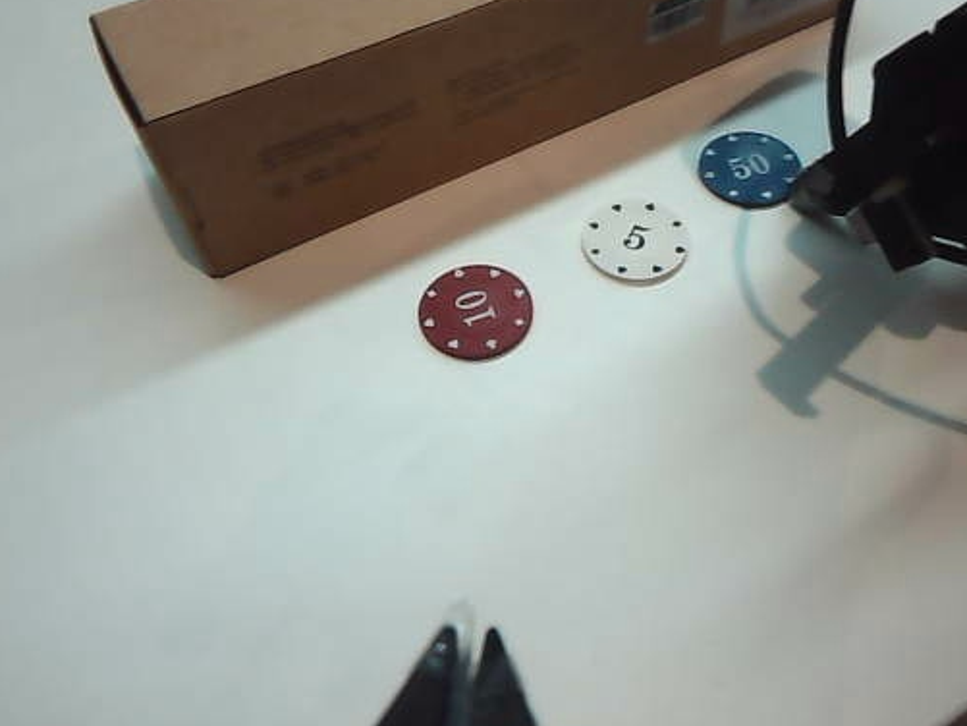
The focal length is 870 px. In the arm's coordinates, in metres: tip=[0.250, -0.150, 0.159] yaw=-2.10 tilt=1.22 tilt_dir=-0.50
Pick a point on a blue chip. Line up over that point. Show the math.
Blue chip: at (751, 168)
Where the gripper would land: below the picture
Gap right in the picture ≈ 0.074 m
Gap up in the picture ≈ 0.225 m
Picture right, in the arm's axes = (cos(yaw), sin(yaw)) = (cos(-2.10), sin(-2.10)) = (-0.505, -0.863)
Picture up, in the arm's axes = (-sin(yaw), cos(yaw)) = (0.863, -0.505)
Move = gap right * picture right + gap up * picture up = 0.074 * (-0.505, -0.863) + 0.225 * (0.863, -0.505) = (0.157, -0.177) m
Target = tip + move = (0.250, -0.150) + (0.157, -0.177) = (0.407, -0.327) m
Distance to move = sqrt(0.157^2 + (-0.177)^2) = 0.237 m
Lined up before moving (within 0.02 m)? 0.237 >= 0.02, so no
